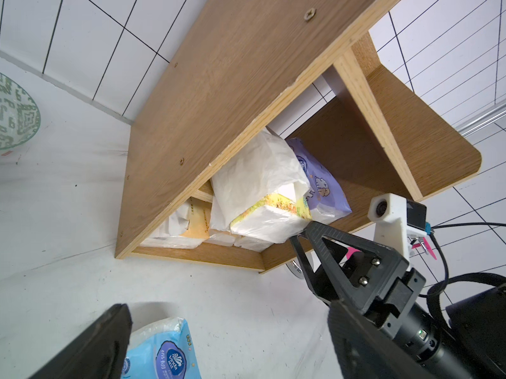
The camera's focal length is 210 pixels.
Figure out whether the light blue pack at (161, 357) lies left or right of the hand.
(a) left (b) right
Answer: a
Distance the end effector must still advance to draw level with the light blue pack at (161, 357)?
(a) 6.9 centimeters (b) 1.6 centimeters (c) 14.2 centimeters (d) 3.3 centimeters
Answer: a
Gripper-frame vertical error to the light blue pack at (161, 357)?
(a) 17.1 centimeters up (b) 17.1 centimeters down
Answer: b
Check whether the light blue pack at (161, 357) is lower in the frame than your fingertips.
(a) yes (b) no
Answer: a
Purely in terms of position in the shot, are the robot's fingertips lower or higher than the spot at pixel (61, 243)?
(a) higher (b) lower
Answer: b
